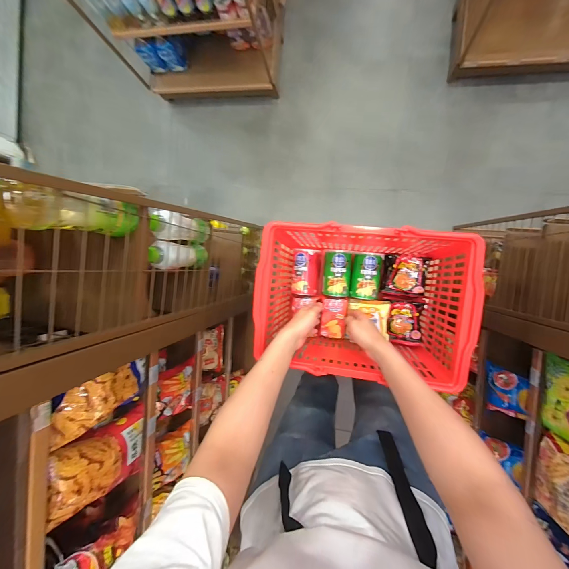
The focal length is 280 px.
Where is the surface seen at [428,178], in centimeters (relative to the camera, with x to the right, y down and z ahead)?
(66.1, -48.6, 127.3)

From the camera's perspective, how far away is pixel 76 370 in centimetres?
58.2

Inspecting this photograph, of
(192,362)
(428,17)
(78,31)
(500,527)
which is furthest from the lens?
(78,31)

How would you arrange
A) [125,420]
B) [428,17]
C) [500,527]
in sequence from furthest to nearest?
1. [428,17]
2. [125,420]
3. [500,527]

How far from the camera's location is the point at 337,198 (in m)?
1.372

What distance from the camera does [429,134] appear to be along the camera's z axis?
1281 mm

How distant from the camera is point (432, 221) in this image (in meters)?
1.298

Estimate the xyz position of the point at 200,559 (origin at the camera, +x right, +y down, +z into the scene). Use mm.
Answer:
(-77, 253, 255)

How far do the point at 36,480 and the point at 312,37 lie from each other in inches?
75.37

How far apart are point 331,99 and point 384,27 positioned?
39.7cm

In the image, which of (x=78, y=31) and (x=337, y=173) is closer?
(x=337, y=173)

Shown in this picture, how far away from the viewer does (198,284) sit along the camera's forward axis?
0.687m

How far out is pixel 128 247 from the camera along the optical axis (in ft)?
1.495

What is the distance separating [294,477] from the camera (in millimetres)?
536

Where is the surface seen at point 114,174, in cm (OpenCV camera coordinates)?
(-94.9, -61.0, 154.6)

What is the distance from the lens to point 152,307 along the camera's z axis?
0.531m

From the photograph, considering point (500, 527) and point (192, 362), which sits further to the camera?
point (192, 362)

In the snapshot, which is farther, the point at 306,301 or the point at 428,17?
the point at 428,17

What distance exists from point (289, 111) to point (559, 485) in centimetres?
164.9

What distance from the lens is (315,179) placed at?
4.537 ft

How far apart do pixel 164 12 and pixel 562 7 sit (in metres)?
1.509

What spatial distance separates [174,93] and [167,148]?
277mm

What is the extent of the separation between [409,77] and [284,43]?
2.130 feet
